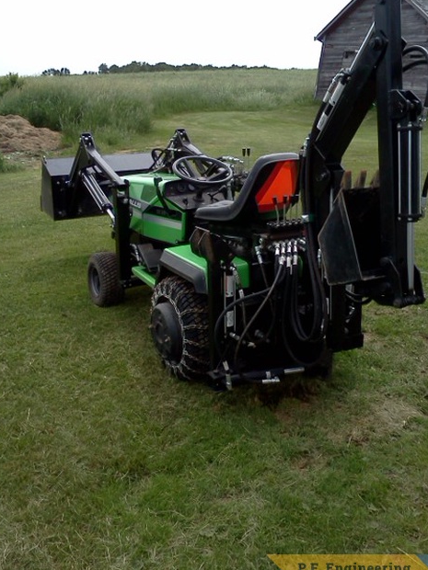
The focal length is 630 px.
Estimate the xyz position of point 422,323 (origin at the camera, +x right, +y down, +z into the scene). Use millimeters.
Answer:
(1575, 288, 4710)

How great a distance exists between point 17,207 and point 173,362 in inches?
262

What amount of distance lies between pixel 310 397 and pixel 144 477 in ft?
3.71

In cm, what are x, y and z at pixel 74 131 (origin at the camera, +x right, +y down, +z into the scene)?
(-362, -397, 1620)

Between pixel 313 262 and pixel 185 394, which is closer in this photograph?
pixel 313 262

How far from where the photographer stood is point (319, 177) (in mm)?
3030

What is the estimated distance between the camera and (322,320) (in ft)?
10.4

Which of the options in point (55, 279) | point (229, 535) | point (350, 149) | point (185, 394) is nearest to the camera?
point (229, 535)

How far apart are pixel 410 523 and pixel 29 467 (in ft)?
5.91

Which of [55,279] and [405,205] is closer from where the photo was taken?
[405,205]

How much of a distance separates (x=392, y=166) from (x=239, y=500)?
1.63m

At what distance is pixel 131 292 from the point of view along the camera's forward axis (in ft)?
18.3

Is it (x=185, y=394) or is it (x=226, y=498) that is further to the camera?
(x=185, y=394)

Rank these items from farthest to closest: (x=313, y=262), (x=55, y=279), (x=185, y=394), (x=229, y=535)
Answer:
1. (x=55, y=279)
2. (x=185, y=394)
3. (x=313, y=262)
4. (x=229, y=535)

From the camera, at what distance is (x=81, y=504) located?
2.84 m

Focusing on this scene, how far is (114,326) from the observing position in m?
4.81

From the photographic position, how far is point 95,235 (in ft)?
25.3

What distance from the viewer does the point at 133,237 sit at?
4975 millimetres

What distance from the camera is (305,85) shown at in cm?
2782

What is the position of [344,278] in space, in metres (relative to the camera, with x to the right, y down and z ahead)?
(0.58, -0.03, 2.78)

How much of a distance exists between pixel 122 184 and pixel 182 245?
0.89 meters

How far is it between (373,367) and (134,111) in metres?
14.6

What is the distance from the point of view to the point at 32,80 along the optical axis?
64.0ft
